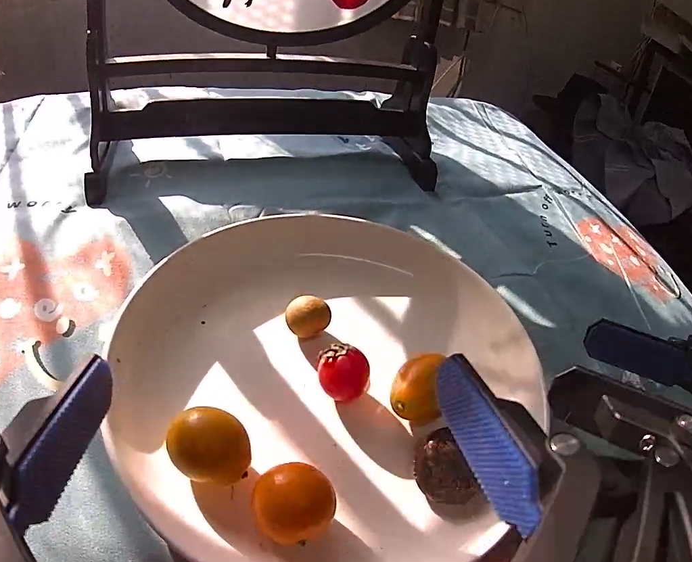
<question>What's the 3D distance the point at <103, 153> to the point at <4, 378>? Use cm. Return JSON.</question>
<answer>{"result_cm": 24.5}</answer>
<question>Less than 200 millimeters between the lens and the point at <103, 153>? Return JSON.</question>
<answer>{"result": false}</answer>
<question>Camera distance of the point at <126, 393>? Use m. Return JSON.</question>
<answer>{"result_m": 0.189}</answer>
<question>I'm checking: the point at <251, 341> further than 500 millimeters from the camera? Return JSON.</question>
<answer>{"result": false}</answer>
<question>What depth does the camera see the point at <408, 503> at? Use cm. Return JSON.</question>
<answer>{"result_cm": 19.7}</answer>
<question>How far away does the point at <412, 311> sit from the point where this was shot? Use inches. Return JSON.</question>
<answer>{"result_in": 11.7}</answer>
